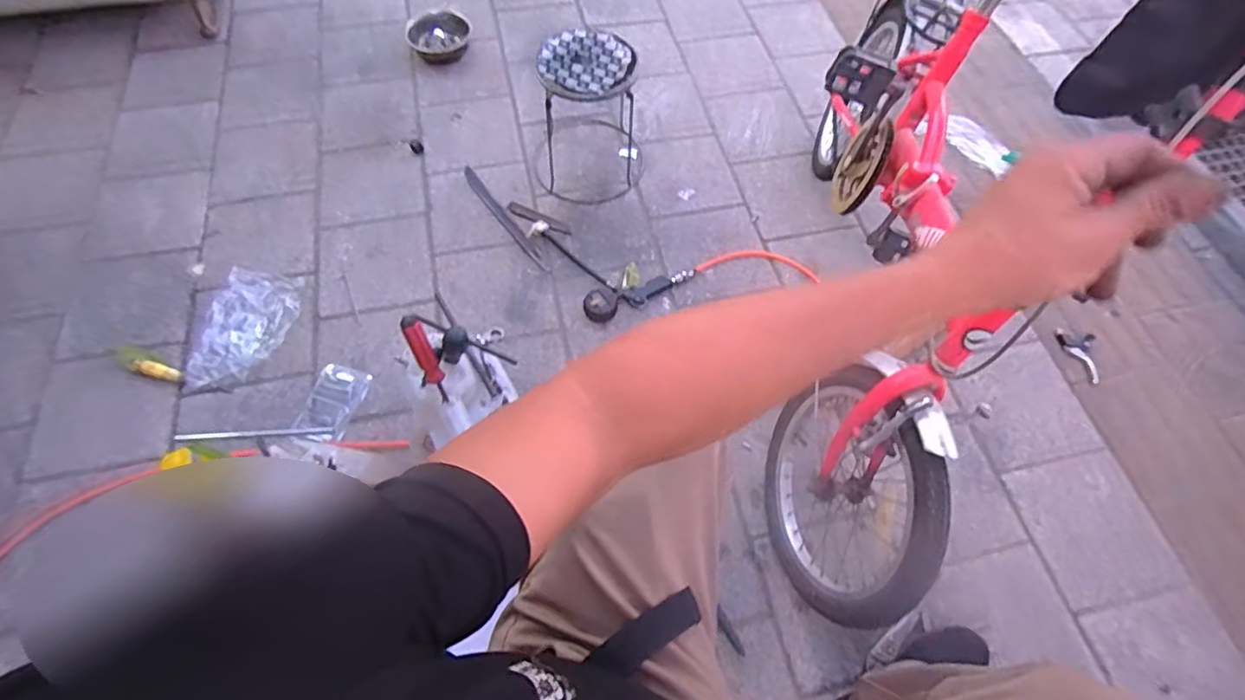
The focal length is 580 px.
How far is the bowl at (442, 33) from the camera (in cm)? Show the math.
Edges: (405, 36), (470, 36)
Actual size parallel to the image plane ≈ 18.4 cm
Size in pixels = 470 - 405 = 65 px
Depth = focal length · actual size / size in pixels = 580 · 18.4 / 65 = 164.2 cm
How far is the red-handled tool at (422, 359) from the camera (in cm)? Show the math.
Edges: (408, 315), (445, 402)
Actual size parallel to the image plane ≈ 12.3 cm
Size in pixels = √((445 - 408)² + (402 - 315)²) = 95 px
Depth = focal length · actual size / size in pixels = 580 · 12.3 / 95 = 75.1 cm
